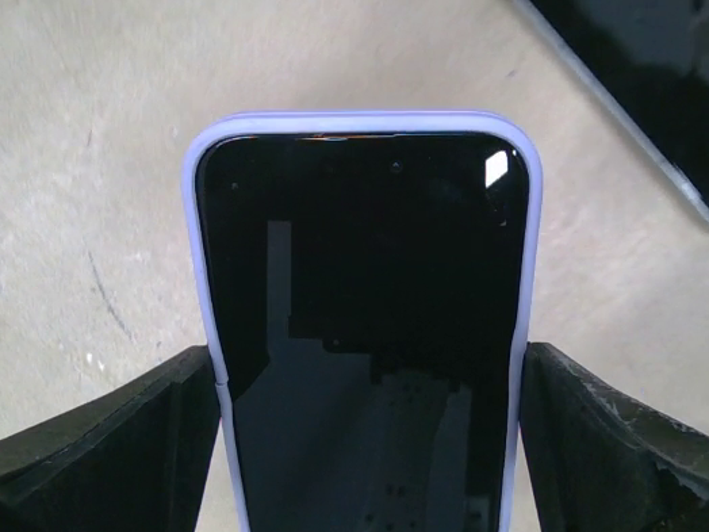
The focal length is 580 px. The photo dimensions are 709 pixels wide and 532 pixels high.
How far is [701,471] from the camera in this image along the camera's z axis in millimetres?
67

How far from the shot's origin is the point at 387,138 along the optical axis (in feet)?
0.374

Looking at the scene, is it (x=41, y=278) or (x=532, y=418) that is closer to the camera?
(x=532, y=418)

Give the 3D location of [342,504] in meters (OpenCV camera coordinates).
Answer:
(-0.003, 0.062, 0.152)

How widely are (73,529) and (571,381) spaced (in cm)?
8.5

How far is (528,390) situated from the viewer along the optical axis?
0.436 ft

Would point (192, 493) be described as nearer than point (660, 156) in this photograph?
Yes

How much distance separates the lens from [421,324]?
0.129 meters

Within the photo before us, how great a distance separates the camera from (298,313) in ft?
0.430

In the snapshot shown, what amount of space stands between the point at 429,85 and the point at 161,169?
101mm

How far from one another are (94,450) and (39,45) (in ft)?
0.559

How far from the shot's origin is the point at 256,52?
208 millimetres

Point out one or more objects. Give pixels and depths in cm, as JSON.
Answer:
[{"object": "lilac phone case", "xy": [363, 121], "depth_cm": 11.4}, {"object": "black-screened phone", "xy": [363, 268], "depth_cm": 12.5}]

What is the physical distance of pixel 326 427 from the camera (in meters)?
0.143

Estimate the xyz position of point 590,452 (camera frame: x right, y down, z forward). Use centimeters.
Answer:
(3.8, 3.0, 9.1)

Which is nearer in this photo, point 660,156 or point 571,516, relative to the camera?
point 571,516

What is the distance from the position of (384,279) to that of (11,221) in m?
0.154

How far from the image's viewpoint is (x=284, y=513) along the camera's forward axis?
0.513 feet
